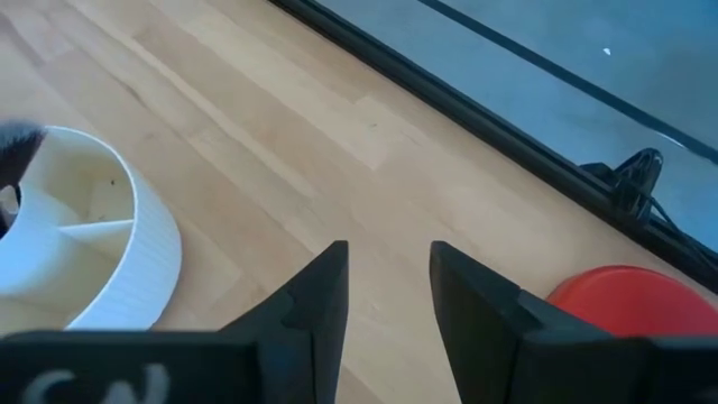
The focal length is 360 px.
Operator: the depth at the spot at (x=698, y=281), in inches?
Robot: 12.2 inches.
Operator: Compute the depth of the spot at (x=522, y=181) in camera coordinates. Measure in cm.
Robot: 35.1 centimeters.
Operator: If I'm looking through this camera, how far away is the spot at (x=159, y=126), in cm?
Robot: 35.5 centimeters.
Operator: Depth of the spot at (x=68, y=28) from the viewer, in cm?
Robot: 40.5 centimeters.
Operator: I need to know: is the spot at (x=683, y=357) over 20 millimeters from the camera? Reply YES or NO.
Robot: YES.
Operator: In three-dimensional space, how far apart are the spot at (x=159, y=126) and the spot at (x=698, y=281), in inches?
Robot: 20.0 inches.
